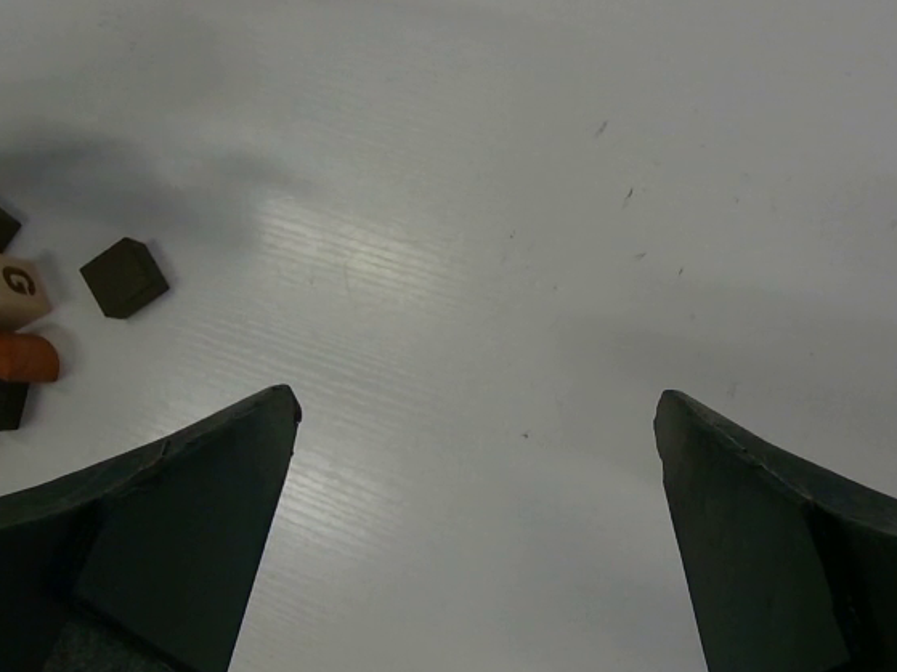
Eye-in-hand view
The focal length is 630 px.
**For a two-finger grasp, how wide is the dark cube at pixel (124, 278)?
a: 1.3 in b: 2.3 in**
a

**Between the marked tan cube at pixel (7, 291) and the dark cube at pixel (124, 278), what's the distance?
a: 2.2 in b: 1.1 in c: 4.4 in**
a

